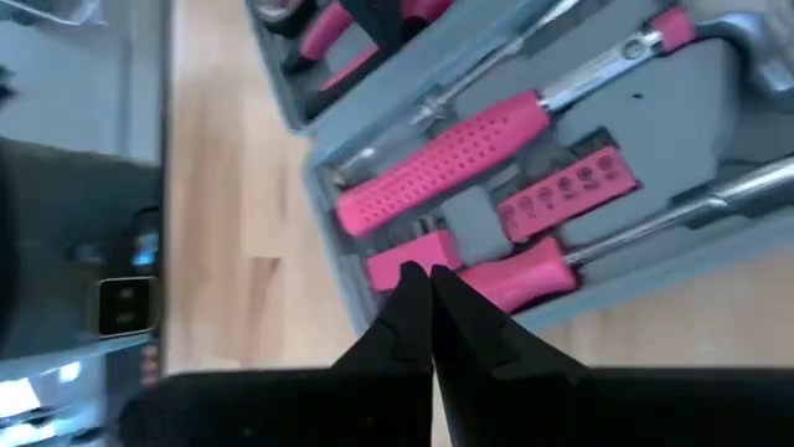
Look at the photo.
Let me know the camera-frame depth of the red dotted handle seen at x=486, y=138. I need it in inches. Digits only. 7
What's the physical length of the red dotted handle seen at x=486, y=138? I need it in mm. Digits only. 110
